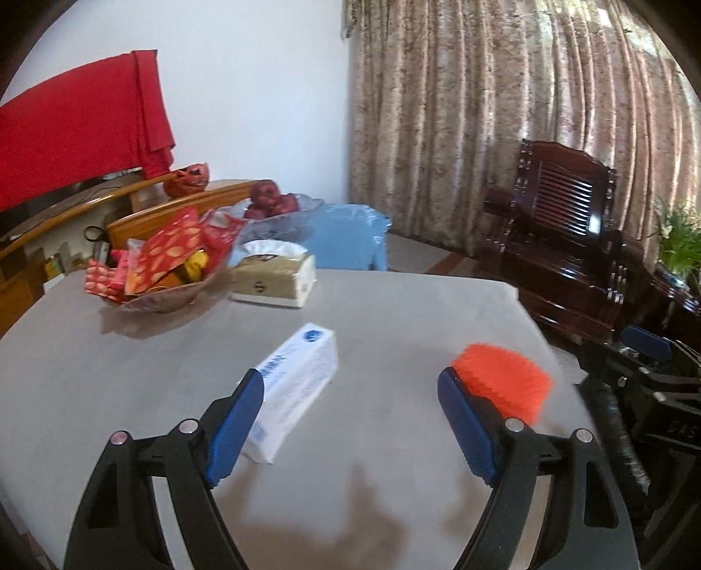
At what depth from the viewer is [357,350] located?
318 millimetres

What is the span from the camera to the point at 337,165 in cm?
227.9

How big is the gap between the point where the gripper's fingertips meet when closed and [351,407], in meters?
0.137

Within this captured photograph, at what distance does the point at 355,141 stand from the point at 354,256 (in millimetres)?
2090

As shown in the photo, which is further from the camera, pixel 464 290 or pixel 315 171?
pixel 315 171

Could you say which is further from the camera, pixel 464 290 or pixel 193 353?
pixel 464 290

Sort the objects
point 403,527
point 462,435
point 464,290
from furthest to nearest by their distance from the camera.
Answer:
point 464,290 → point 403,527 → point 462,435

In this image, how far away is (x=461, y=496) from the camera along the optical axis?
0.526 feet

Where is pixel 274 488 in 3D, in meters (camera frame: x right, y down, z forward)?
(-0.061, 0.152, 0.170)

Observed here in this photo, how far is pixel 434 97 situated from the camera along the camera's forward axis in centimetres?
155.5

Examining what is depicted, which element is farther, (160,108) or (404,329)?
(160,108)

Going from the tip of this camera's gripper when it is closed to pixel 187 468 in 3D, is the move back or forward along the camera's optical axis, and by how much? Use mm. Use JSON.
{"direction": "back", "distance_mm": 79}

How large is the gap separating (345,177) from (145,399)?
2.552 metres

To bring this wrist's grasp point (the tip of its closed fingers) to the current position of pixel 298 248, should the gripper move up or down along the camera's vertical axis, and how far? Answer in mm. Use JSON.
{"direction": "up", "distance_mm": 109}

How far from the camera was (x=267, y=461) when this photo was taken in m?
0.188

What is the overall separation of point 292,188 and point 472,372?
6.866ft

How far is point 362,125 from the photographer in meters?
2.054

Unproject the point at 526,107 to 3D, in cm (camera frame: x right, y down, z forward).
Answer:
(119.3, -129.3, 117.4)

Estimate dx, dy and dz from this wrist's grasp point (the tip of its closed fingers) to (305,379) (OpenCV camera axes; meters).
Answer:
(-0.040, 0.038, 0.101)

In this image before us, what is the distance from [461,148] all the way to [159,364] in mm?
2067

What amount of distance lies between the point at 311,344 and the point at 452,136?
2006mm

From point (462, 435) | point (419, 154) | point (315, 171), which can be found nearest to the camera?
point (462, 435)

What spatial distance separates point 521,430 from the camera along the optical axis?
6.5 cm

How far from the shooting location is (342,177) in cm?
238.9

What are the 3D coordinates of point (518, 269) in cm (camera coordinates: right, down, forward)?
(75.2, -13.1, 103.1)

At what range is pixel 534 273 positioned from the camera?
981 millimetres

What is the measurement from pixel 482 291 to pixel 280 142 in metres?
1.888
